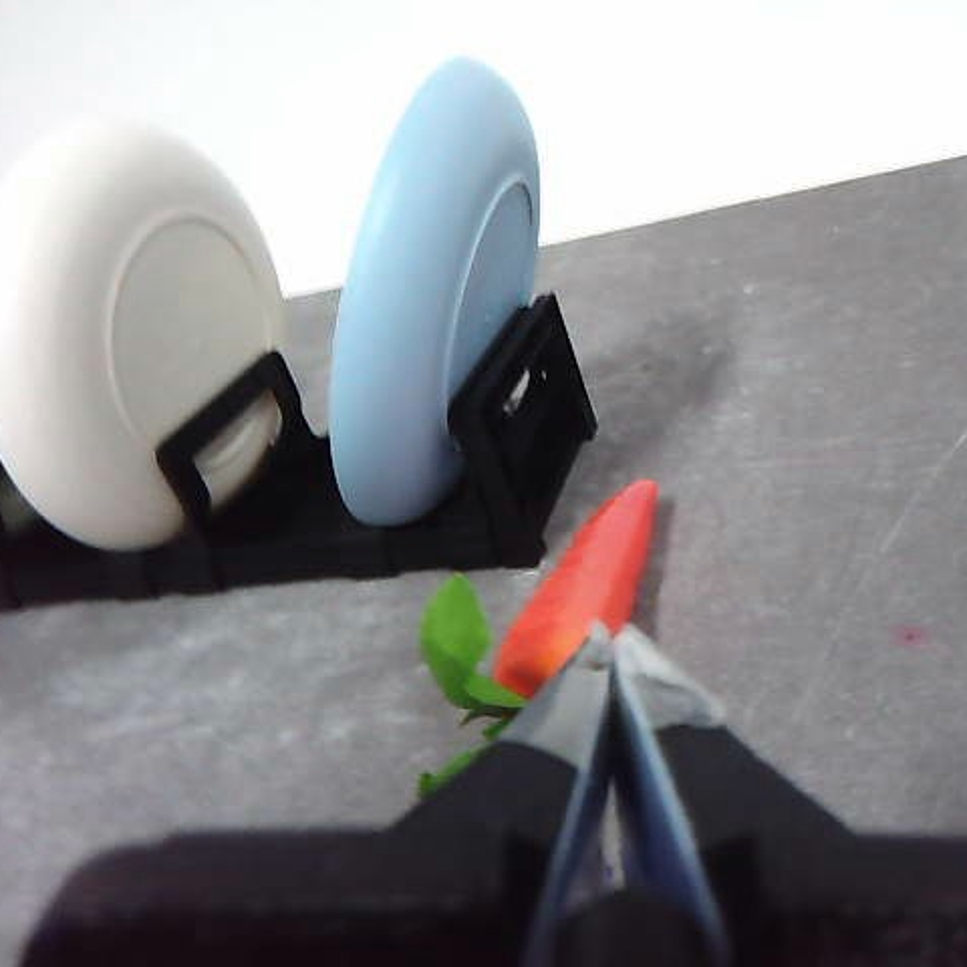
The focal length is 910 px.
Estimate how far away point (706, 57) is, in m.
0.696
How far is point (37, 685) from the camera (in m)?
0.415
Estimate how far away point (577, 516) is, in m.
0.417
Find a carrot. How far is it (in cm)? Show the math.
Position in the image: (583, 581)
Opposite edges: (554, 566), (628, 621)
Apparent span = sqrt((628 - 554)^2 + (621 - 566)^2) = 92 px
True span: about 3.3 cm
Depth = focal length * true span / apparent span = 910 * 3.3 / 92 = 32.6 cm
